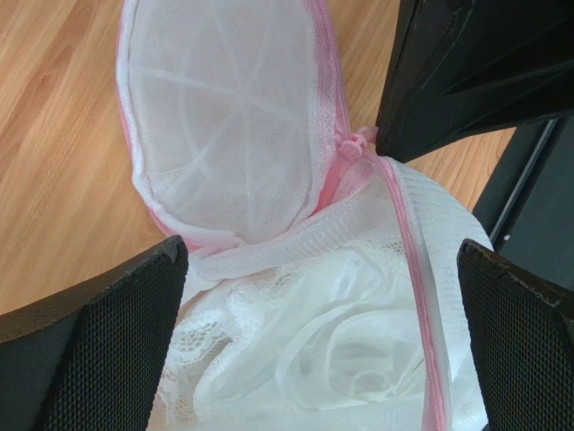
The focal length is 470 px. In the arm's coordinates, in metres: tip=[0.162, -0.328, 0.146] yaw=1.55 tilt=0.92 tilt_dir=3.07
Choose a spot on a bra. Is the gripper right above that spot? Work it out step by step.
Bra: pixel (310, 350)
Going straight down, the gripper lands at: (316, 245)
Gap right in the picture ≈ 0.001 m
Gap up in the picture ≈ -0.059 m
Picture right, in the arm's axes = (cos(yaw), sin(yaw)) = (cos(1.55), sin(1.55)) = (0.021, 1.000)
Picture up, in the arm's axes = (-sin(yaw), cos(yaw)) = (-1.000, 0.021)
Move = gap right × picture right + gap up × picture up = 0.001 × (0.021, 1.000) + (-0.059) × (-1.000, 0.021) = (0.059, 0.000) m
Goal = tip + move = (0.162, -0.328) + (0.059, 0.000) = (0.221, -0.328) m
Length of the move = √(0.059² + 0.000²) = 0.059 m
Lined up (within 0.02 m)? 0.059 ≥ 0.02, so no
